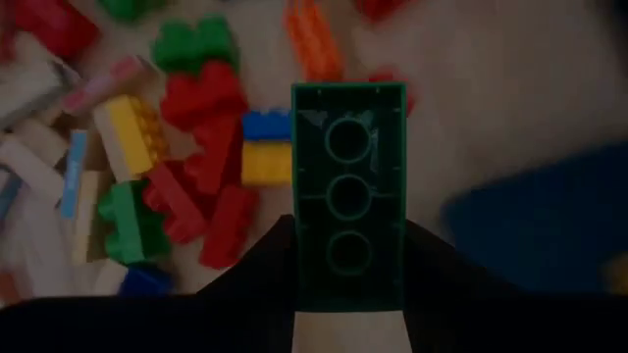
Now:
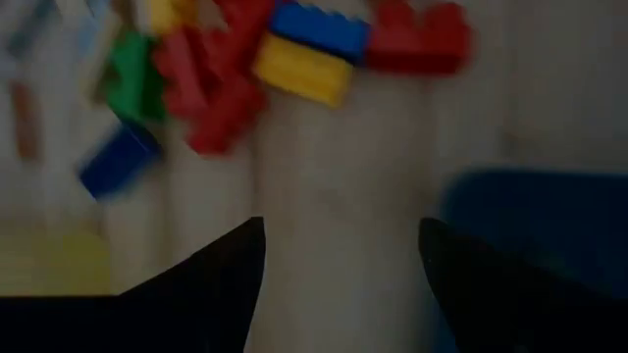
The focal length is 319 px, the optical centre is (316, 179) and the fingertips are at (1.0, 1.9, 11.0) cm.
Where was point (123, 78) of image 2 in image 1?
[118, 227]
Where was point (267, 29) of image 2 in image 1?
[243, 139]
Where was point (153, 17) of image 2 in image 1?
[130, 163]
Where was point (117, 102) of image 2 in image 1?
[119, 251]
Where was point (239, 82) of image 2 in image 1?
[232, 190]
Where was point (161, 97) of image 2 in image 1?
[162, 231]
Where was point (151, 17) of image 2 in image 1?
[128, 164]
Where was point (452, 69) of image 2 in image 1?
[406, 116]
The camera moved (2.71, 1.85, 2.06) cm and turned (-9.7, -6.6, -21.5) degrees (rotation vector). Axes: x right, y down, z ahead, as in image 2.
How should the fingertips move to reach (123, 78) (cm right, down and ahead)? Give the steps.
Same point in image 1: (118, 227)
Lens distortion: small
Without the rotation = (118, 227) rotated by (9.7, 6.6, 21.5) degrees = (170, 108)
Disparity in x = 170 − 123 = 47 px
Pixels from centre = 170 − 316 = -146 px
Depth = (focal length × move right − pixels from centre × move ahead) ÷ disparity = (319 × 2.71 − (-146) × 2.06) ÷ 47 = (864.49 − (-300.76)) ÷ 47 = 1165.25 ÷ 47 = 24.8 cm
Right of the camera ≈ -15.2 cm
Down from the camera ≈ -7.9 cm
From the fingertips = (right, down, depth) − fingertips = (-15.2, -7.9, 24.8) − (1.0, 1.9, 11.0) = (-16.2, -9.8, 13.8) cm
Would the fingertips close on that exact spot? no
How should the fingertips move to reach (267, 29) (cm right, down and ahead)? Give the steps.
Same point in image 1: (243, 139)
Lens distortion: small
Without the rotation = (243, 139) rotated by (9.7, 6.6, 21.5) degrees = (308, 67)
Disparity in x = 308 − 267 = 41 px
Pixels from centre = 308 − 316 = -8 px
Depth = (focal length × move right − pixels from centre × move ahead) ÷ disparity = (319 × 2.71 − (-8) × 2.06) ÷ 41 = (864.49 − (-16.48)) ÷ 41 = 880.97 ÷ 41 = 21.5 cm
Right of the camera = (x − centre x) × depth ÷ focal length = (267 − 316) × 21.5 ÷ 319 = -3.3 cm
Down from the camera = (y − centre y) × depth ÷ focal length = (29 − 179) × 21.5 ÷ 319 = -10.1 cm
From the fingertips = (right, down, depth) − fingertips = (-3.3, -10.1, 21.5) − (1.0, 1.9, 11.0) = (-4.3, -12.0, 10.5) cm
Would the fingertips close on that exact spot? no
